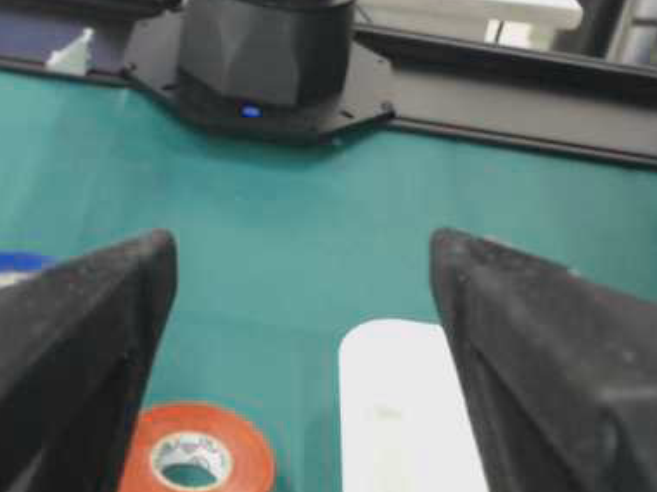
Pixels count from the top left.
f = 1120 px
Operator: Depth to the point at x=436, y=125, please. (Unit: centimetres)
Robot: 86.0 centimetres
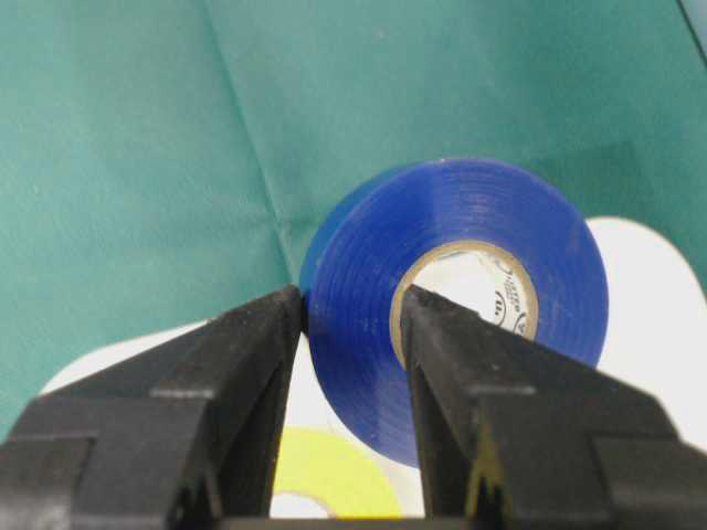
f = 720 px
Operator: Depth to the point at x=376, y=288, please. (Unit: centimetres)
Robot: 13.9 centimetres
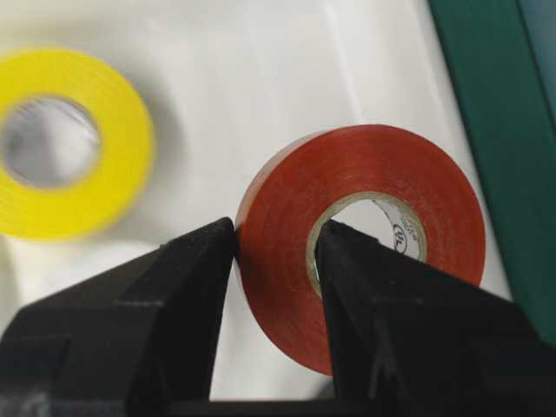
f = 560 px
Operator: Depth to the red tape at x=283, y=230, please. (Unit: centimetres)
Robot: 14.0 centimetres
